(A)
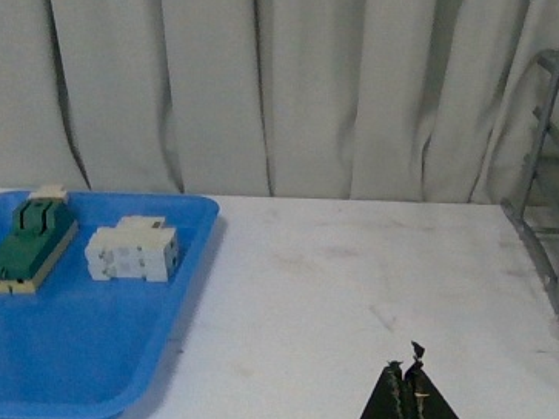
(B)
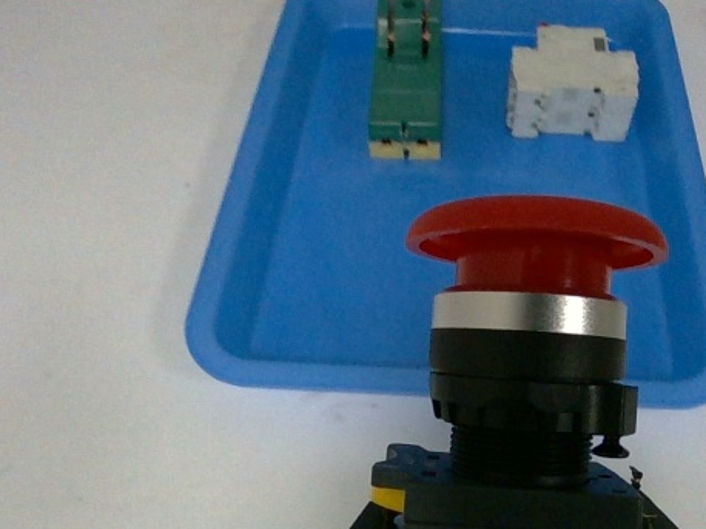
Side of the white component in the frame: right.
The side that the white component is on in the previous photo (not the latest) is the left.
